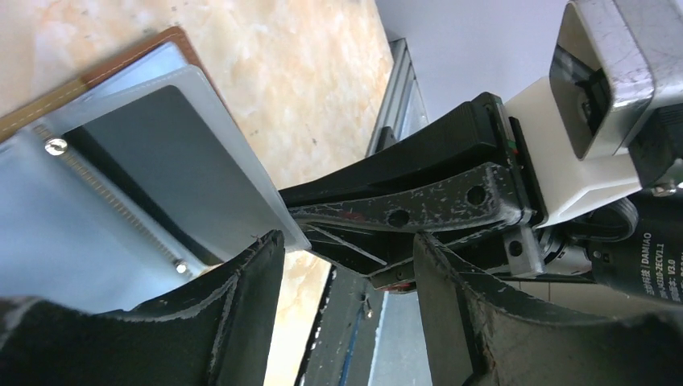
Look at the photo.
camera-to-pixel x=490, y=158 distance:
0.141 metres.
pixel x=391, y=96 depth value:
0.505 metres.
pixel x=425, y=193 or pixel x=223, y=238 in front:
Pixel x=425, y=193.
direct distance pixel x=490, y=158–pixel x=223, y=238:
0.125 metres.
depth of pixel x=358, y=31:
0.409 metres.
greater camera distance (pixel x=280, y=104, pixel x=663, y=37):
Pixel x=280, y=104.
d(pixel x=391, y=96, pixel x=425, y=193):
0.391 metres.
